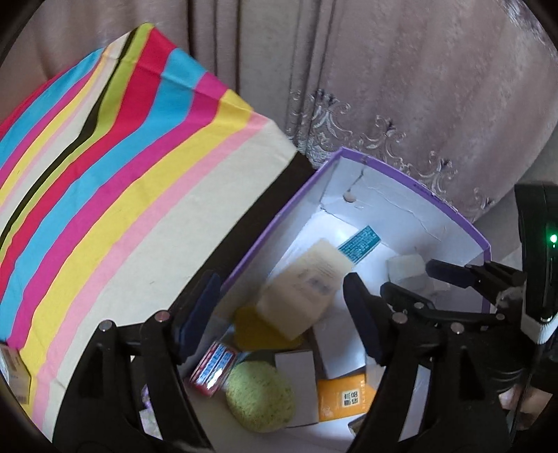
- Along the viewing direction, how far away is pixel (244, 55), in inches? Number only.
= 19.5
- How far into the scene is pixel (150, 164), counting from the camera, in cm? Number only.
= 20.5
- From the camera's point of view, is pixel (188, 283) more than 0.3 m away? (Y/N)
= N.
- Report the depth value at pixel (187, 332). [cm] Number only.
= 7.0
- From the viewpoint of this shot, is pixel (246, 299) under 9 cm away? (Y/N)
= N.
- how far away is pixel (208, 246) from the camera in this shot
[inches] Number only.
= 6.3
